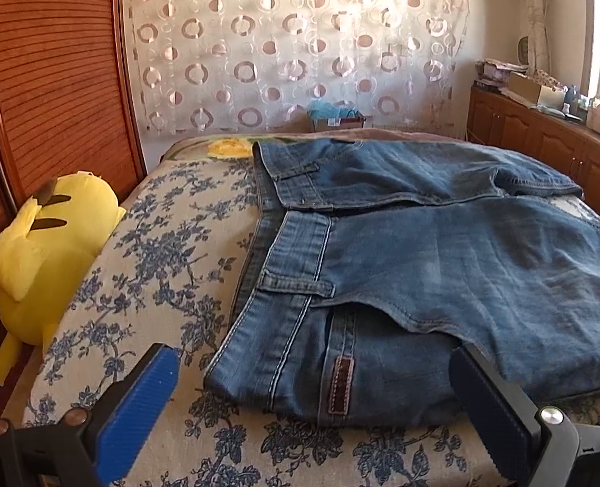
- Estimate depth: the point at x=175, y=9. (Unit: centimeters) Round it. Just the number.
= 156
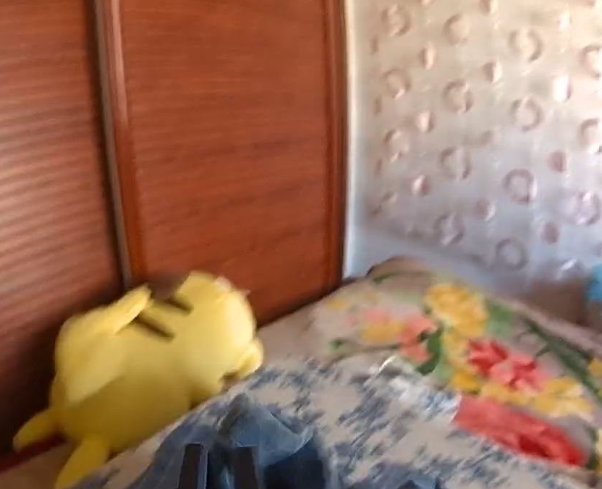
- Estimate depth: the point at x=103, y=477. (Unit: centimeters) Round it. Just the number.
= 33
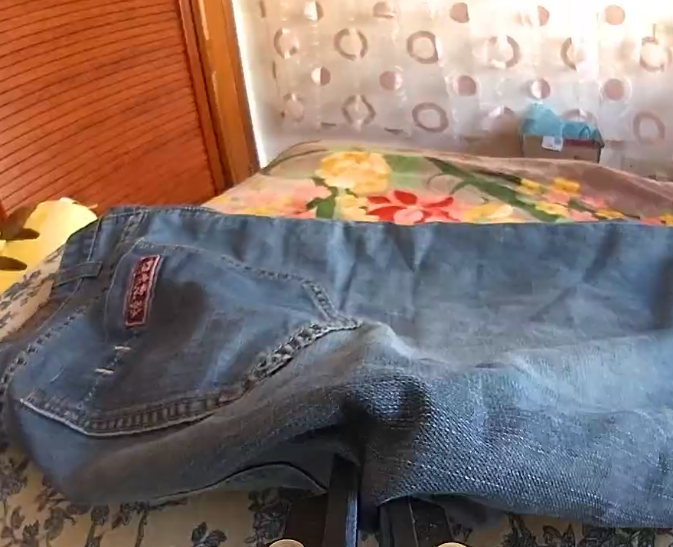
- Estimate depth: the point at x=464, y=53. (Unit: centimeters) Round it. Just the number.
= 175
